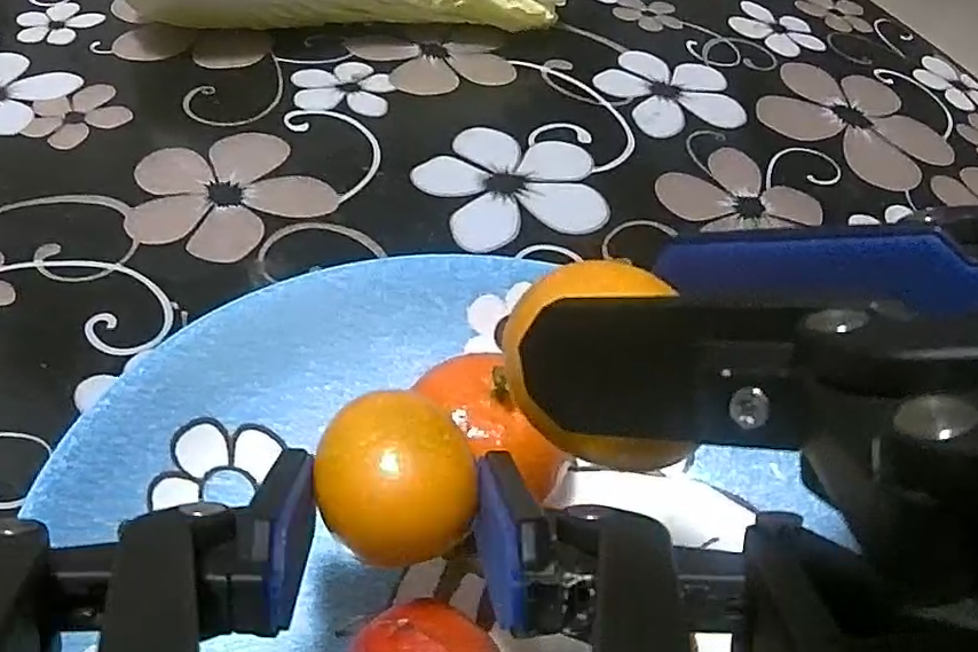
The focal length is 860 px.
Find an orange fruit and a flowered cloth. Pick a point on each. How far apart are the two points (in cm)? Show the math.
Orange fruit: pixel (395, 471), depth ≈ 14.9 cm
Flowered cloth: pixel (77, 175), depth ≈ 29.7 cm
Difference in the image plane ≈ 13.6 cm
Depth difference = 29.7 - 14.9 = 14.8 cm
Distance = √(difference in the image plane² + depth difference²) = √(13.6² + 14.8²) = 20.1 cm
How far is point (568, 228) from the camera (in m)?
0.293
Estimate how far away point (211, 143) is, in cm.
31.4
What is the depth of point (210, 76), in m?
0.347
